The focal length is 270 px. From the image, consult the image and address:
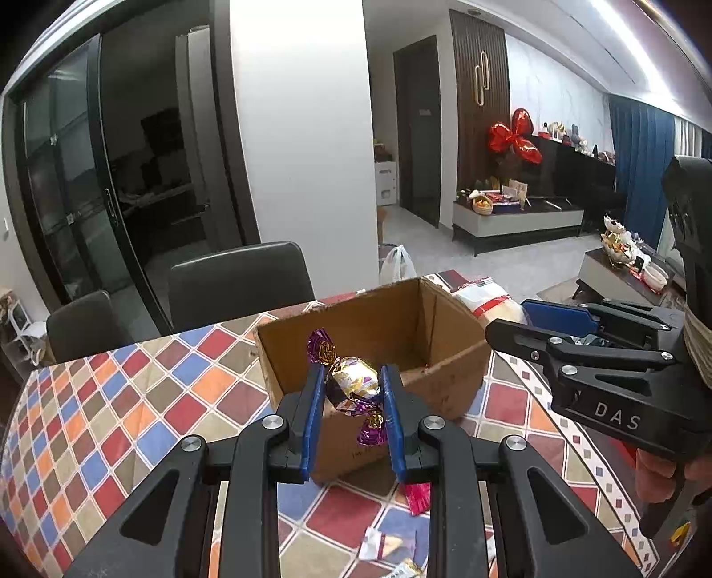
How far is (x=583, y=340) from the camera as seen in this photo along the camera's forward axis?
0.126 m

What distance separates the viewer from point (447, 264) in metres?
2.091

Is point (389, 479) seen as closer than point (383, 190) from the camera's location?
Yes

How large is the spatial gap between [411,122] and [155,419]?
130.62 inches

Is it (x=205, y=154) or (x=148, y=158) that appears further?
(x=148, y=158)

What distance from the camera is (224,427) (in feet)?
1.128

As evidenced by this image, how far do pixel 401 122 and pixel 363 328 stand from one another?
3249 millimetres

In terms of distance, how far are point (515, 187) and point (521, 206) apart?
0.190 metres

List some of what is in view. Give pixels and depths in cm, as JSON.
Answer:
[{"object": "cardboard box", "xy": [450, 319], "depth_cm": 33.0}, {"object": "checked counter", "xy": [134, 399], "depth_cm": 37.1}, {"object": "foil-wrapped candy", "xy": [352, 386], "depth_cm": 11.1}]

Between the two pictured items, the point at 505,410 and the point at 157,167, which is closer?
the point at 505,410

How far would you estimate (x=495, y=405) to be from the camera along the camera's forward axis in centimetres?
34.1

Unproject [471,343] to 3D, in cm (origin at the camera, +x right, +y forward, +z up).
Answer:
(14.0, 30.1, -4.9)

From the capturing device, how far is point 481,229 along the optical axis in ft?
6.610

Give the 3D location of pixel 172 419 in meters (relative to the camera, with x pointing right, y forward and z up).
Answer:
(-0.296, 0.348, -0.192)

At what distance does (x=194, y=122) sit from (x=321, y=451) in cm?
148.3

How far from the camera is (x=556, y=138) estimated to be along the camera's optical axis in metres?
1.943

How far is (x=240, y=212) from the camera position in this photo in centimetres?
111.2

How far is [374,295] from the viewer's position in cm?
34.6
